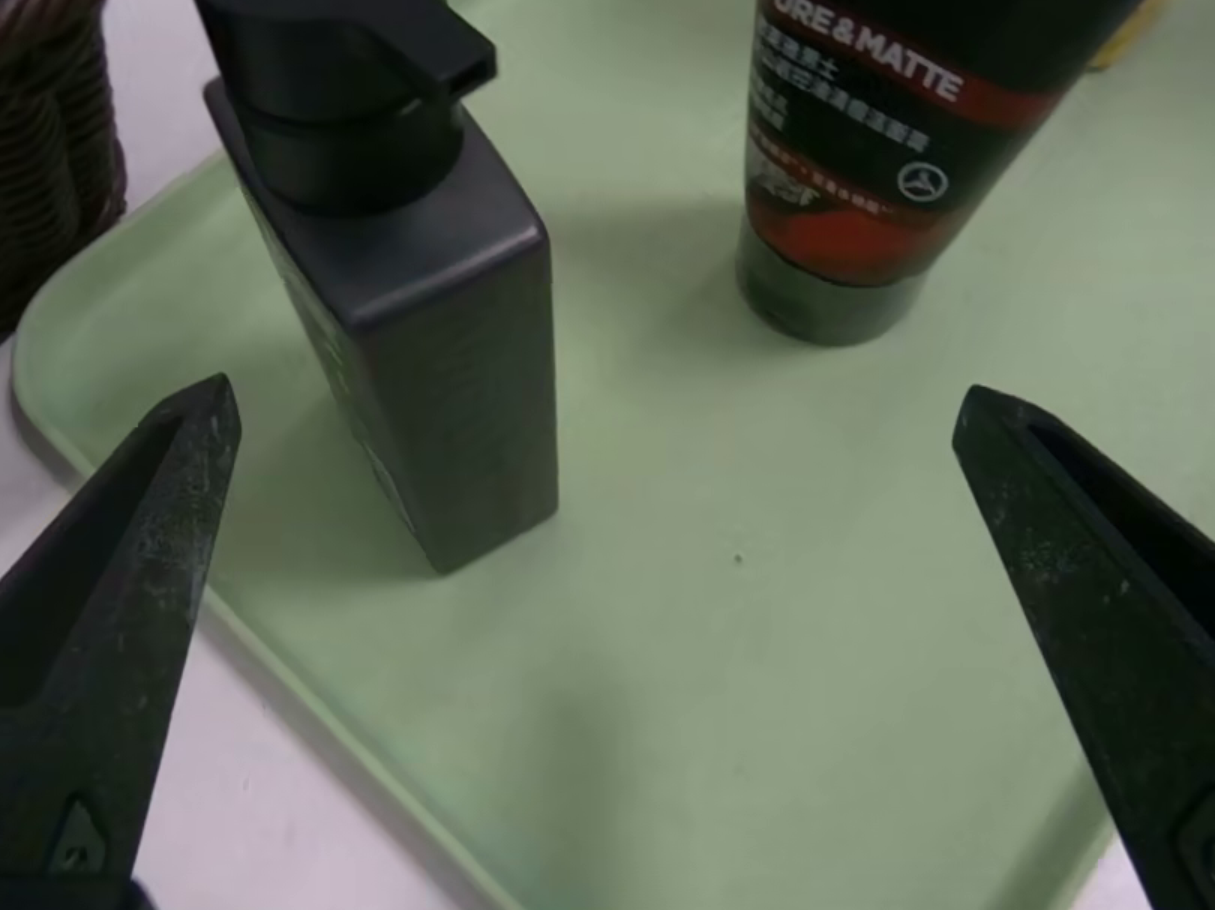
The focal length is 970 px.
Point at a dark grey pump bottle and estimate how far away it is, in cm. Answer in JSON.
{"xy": [398, 219], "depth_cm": 13.6}
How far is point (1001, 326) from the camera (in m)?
0.242
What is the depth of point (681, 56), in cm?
29.4
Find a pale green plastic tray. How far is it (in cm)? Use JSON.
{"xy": [698, 718], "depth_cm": 20.5}
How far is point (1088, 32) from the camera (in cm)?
15.6
